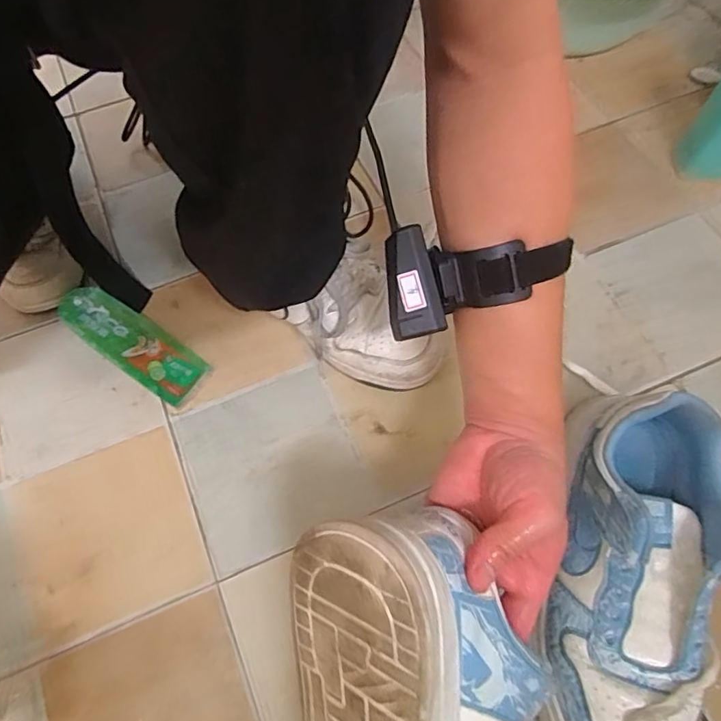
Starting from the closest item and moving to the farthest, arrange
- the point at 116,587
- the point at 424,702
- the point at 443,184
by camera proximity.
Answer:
the point at 424,702 < the point at 443,184 < the point at 116,587

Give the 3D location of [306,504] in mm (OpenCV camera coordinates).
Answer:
(-49, 123, 456)

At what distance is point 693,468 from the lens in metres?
0.416

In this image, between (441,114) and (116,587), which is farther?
(116,587)

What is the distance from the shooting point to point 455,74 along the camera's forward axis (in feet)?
0.989

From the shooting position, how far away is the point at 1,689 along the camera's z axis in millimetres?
394

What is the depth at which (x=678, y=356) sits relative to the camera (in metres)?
0.548

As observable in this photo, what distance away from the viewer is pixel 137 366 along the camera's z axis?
0.501 m

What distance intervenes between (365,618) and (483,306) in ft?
0.620

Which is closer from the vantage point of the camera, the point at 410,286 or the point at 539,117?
the point at 539,117

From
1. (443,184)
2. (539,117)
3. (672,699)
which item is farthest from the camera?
(672,699)

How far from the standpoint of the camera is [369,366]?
1.569ft

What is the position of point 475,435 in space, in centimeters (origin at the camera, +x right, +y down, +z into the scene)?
(7.4, 4.9, 35.6)

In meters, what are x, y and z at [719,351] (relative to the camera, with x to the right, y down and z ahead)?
(0.350, -0.010, 0.552)

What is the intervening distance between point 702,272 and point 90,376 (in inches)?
25.52

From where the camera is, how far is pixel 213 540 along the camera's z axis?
0.445 m

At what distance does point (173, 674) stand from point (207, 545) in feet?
0.316

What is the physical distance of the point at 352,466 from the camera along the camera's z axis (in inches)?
18.80

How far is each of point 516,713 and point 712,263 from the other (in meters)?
0.512

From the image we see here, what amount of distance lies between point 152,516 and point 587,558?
1.143ft

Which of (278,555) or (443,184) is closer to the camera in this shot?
(443,184)

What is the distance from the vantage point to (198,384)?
503 millimetres

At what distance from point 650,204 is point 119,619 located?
69.8cm
